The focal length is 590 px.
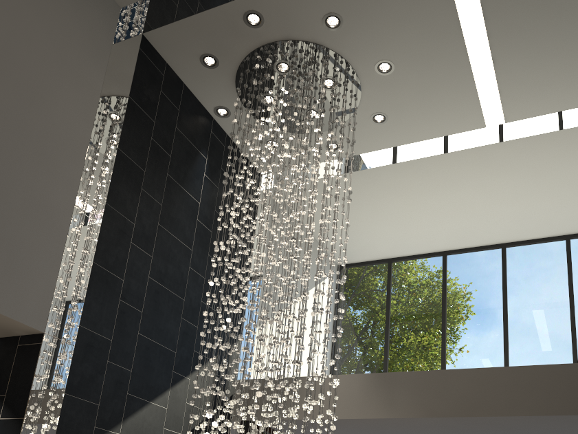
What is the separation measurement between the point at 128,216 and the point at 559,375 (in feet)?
13.9

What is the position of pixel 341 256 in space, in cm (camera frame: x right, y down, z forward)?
(85, 64, 961)

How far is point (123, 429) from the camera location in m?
4.84

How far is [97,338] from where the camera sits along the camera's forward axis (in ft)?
15.8

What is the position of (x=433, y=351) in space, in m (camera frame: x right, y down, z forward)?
(2.10, 1.93, 8.38)

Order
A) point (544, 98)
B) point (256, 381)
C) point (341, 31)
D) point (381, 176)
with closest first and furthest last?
point (256, 381), point (341, 31), point (544, 98), point (381, 176)

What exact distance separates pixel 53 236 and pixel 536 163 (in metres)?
5.38

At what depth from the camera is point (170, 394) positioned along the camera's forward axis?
18.0ft

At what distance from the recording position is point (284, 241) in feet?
16.8

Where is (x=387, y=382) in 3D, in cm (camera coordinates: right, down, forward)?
(105, 171, 603)

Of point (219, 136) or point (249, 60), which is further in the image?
point (219, 136)

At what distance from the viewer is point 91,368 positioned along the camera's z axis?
15.4 feet

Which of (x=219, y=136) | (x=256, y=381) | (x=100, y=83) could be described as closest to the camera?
(x=256, y=381)

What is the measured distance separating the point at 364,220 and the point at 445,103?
2467 millimetres

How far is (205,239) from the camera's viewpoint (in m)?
6.51

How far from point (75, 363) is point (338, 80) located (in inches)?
148

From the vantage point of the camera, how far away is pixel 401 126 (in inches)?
271

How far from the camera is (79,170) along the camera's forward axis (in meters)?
5.07

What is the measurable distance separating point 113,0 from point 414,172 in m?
3.77

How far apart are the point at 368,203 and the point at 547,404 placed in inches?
150

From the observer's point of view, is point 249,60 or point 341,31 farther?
point 249,60

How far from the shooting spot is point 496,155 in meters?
7.13

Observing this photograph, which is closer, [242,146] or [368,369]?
[242,146]
